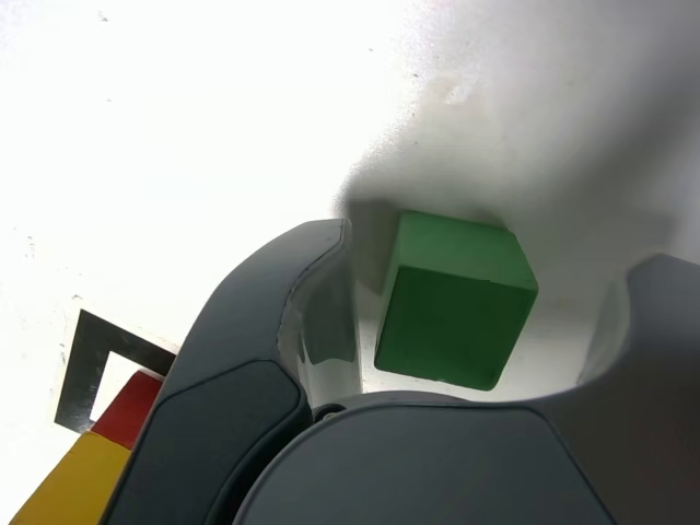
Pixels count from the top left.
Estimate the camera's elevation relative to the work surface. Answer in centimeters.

roughly 14.4 cm

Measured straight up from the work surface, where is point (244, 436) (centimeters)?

roughly 10.4 cm

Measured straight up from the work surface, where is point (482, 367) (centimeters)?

roughly 4.0 cm

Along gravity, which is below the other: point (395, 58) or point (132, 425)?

point (395, 58)

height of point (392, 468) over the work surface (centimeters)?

roughly 10.9 cm

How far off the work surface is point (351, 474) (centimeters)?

roughly 11.0 cm

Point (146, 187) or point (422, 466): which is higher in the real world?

point (422, 466)

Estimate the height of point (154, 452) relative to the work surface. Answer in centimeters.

roughly 10.7 cm

